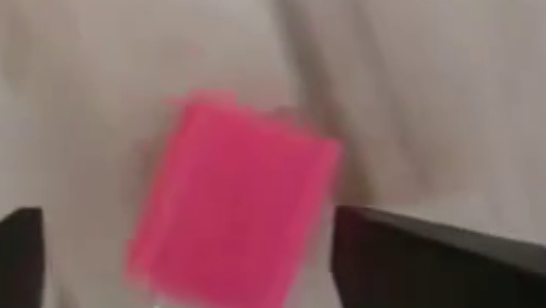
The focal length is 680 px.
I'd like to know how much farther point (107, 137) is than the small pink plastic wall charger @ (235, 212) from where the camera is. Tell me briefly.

Close to 21 mm.

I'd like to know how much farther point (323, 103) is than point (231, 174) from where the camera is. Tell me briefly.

Close to 26 mm.

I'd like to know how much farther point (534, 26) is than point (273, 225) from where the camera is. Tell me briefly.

Close to 30 mm.

